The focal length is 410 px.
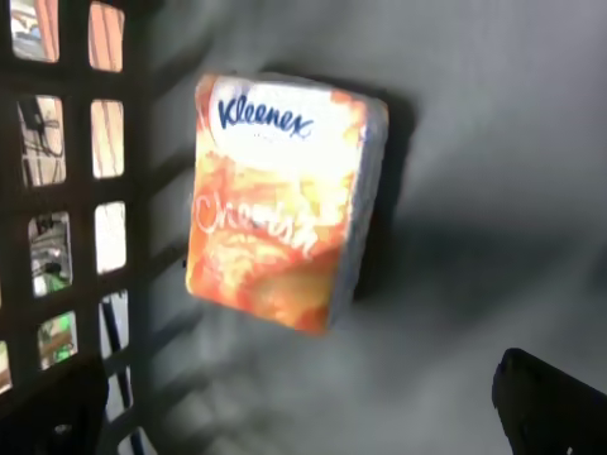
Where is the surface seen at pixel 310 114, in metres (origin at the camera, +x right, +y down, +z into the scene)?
(0.002, -0.031, 0.112)

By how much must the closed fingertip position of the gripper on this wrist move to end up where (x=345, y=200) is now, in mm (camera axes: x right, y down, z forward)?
(14, -41, 20)

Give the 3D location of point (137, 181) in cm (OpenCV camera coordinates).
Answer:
(-6.2, -1.7, 15.2)

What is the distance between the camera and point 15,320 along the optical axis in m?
0.120

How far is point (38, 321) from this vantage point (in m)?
0.125

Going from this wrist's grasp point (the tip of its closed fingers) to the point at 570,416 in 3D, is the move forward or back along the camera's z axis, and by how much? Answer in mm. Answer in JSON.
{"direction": "back", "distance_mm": 29}

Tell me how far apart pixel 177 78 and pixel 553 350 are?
15.6 cm

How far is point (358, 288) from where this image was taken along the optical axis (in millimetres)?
145

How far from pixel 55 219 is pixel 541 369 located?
144mm

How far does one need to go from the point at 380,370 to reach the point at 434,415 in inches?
0.94

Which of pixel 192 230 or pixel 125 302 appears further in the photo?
pixel 125 302

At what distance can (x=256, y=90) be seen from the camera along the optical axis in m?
0.114

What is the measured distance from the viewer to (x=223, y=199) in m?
0.126

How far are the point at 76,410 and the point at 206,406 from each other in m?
0.095

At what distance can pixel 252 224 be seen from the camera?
12.4cm

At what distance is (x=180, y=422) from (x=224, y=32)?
6.27 inches

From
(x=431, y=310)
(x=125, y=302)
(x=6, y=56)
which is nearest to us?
(x=6, y=56)

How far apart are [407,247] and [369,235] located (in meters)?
0.013

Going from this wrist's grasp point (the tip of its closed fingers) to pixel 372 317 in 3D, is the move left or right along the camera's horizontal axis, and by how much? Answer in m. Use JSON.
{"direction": "right", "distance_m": 0.027}

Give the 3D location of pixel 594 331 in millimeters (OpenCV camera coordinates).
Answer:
(87, 31, 123)

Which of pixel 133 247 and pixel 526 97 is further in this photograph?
pixel 133 247

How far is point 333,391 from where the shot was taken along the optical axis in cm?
15.5

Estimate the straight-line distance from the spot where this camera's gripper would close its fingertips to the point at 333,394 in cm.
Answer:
6.9

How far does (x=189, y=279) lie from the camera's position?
0.451 ft

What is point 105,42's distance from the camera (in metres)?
0.140

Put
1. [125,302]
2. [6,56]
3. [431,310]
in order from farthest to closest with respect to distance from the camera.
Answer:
[125,302] > [431,310] > [6,56]

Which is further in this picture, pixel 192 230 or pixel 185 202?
pixel 185 202
